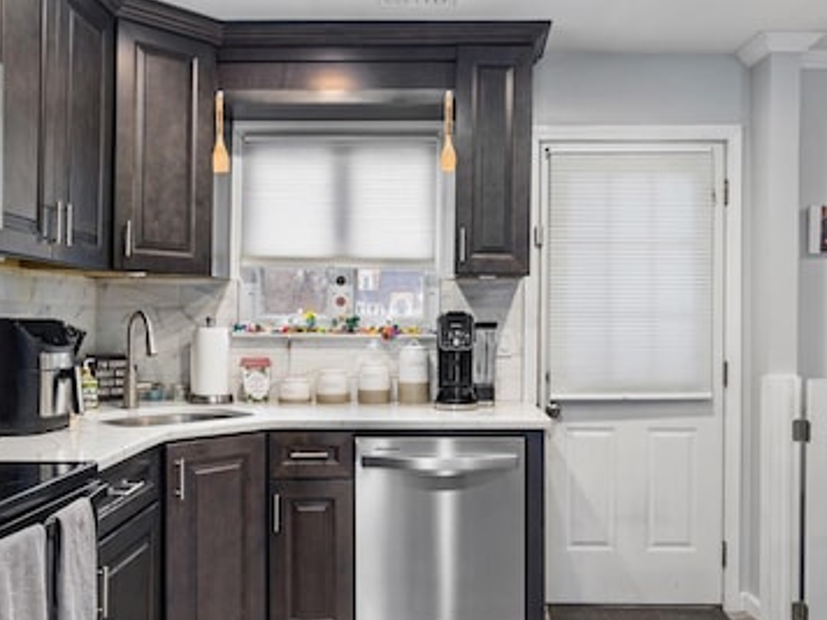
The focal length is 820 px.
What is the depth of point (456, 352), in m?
3.357
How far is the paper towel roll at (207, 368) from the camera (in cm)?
343.4
